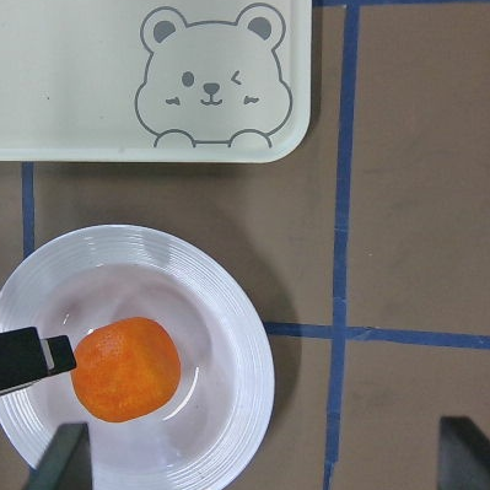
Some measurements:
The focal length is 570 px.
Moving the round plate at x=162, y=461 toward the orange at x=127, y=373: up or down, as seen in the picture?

up

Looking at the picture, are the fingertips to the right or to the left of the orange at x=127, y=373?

right

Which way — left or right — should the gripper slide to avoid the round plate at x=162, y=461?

right

